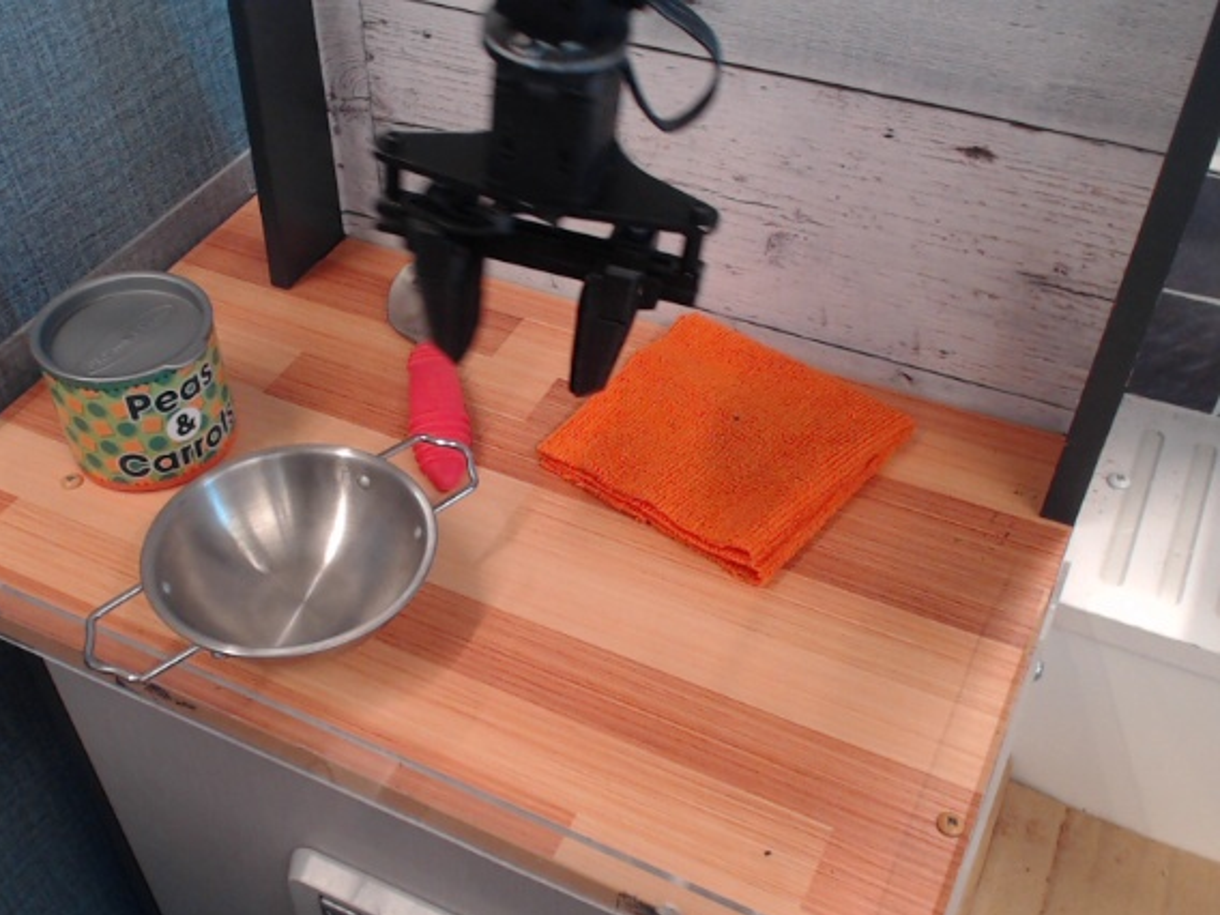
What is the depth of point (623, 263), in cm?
37.6
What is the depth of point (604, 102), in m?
0.361
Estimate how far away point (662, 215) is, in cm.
36.8
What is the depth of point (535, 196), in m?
0.368
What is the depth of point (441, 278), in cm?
39.4
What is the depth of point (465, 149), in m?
0.384
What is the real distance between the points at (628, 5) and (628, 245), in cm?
7.1
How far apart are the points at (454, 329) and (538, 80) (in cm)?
9.6
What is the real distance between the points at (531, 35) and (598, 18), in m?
0.018
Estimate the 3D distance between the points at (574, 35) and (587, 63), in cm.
0.8
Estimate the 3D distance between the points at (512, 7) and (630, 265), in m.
0.079
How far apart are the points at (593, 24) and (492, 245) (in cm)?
8.1
